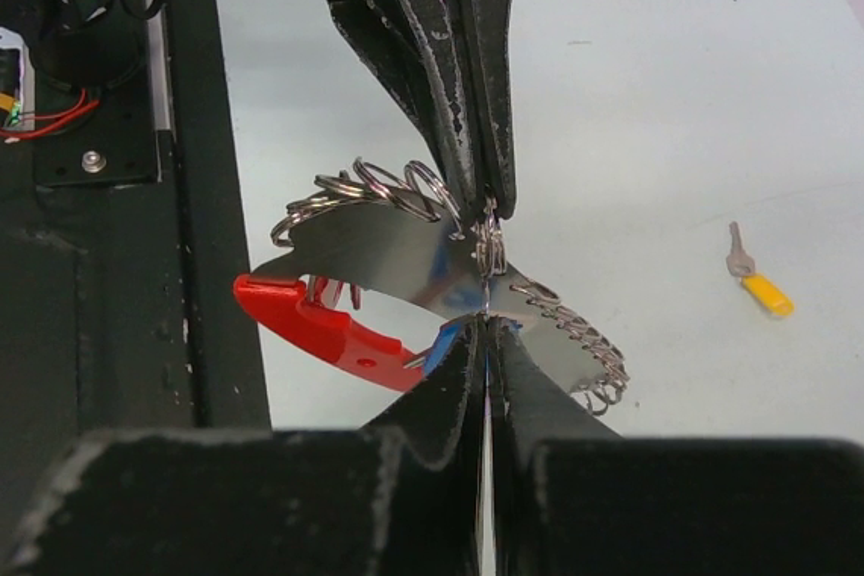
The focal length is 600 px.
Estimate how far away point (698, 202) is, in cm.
51.4
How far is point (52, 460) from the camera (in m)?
0.324
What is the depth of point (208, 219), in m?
0.406
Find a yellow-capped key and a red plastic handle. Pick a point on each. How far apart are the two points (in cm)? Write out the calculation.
Yellow-capped key: pixel (755, 284), depth ≈ 48.7 cm
Red plastic handle: pixel (328, 334), depth ≈ 17.7 cm
Gap across the image ≈ 26.6 cm
Depth gap = 48.7 - 17.7 = 31.0 cm
Total distance = sqrt(gap across the image^2 + depth gap^2) = sqrt(26.6^2 + 31.0^2) = 40.8 cm
